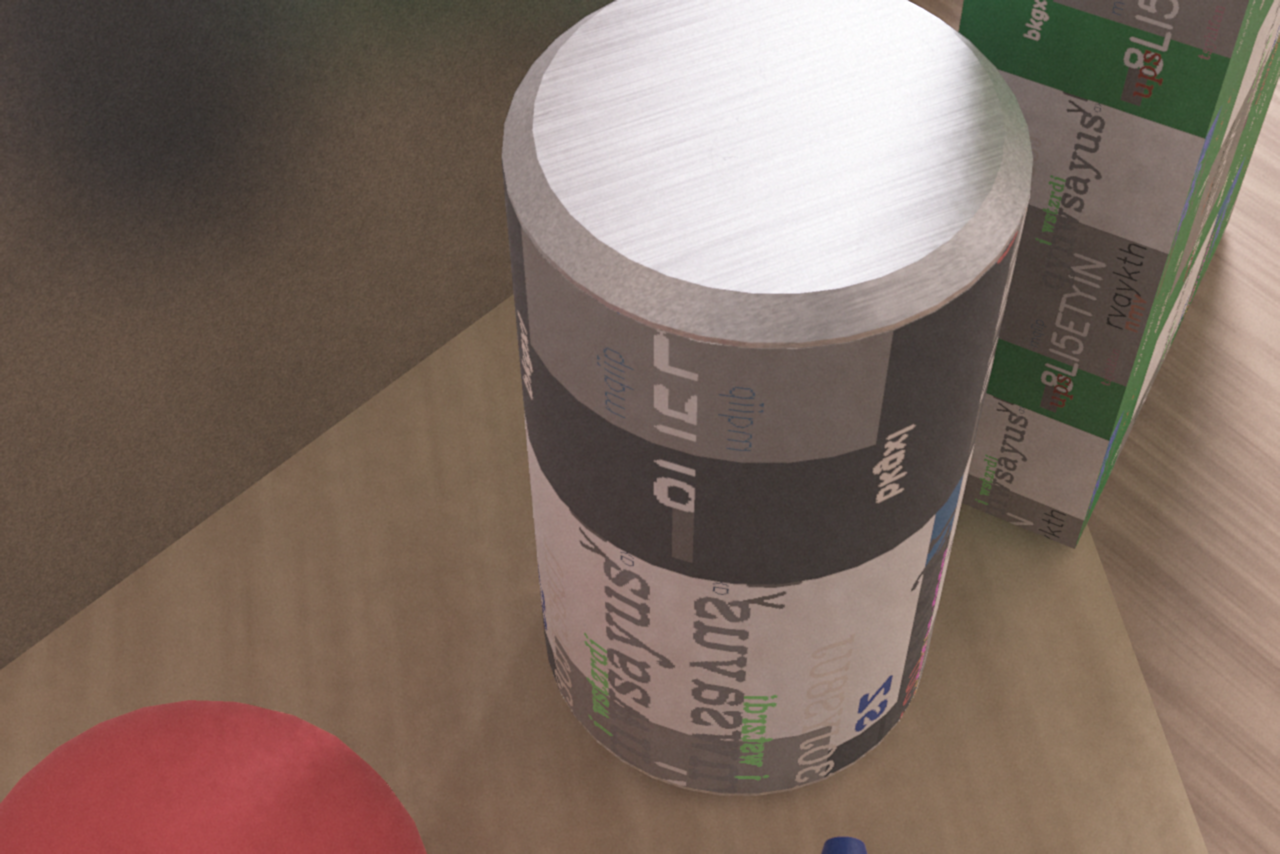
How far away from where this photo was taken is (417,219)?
339mm

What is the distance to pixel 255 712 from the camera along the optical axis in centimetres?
25.8

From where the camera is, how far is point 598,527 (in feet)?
0.847

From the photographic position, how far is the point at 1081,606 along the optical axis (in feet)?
1.086

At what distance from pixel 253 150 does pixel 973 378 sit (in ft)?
0.405

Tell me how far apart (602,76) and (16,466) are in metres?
0.123

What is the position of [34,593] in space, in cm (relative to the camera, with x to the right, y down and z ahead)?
(-10.3, 2.8, 31.9)

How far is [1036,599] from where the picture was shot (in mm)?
332

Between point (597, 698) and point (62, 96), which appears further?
point (597, 698)

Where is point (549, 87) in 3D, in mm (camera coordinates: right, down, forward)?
(-11, -42, 235)

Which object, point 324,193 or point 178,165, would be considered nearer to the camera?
point 178,165

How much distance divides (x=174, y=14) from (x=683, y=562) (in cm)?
10.7

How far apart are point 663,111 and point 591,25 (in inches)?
0.73

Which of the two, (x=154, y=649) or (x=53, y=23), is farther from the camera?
(x=154, y=649)

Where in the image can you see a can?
[754, 365]

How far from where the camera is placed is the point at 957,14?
1.404 ft

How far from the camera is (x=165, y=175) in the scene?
28.5 centimetres

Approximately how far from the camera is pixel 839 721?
29.2 cm
